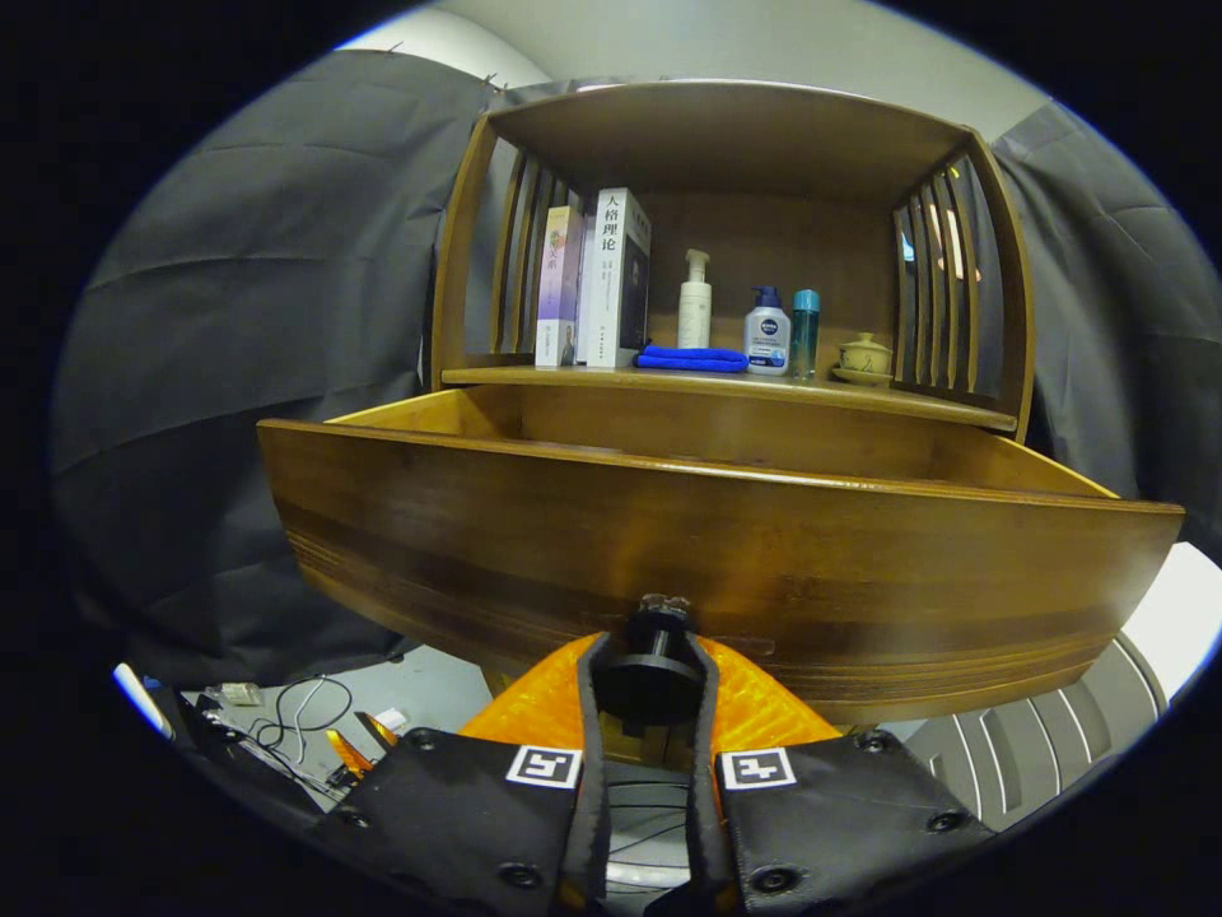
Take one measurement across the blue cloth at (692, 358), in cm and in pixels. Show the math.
True size ≈ 13.7 cm
Endpoints: (638, 357), (747, 361)
Apparent size = √((747 - 638)² + (361 - 357)²) = 109 px
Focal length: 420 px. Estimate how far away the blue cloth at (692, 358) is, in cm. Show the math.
Distance = focal length × true size / apparent size = 420 × 13.7 / 109 = 52.8 cm
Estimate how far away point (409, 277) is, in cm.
76.7
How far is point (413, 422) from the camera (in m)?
0.32
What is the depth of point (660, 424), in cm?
46.2
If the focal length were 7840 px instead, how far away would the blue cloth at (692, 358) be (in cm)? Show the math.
Distance = focal length × true size / apparent size = 7840 × 13.7 / 109 = 985.4 cm
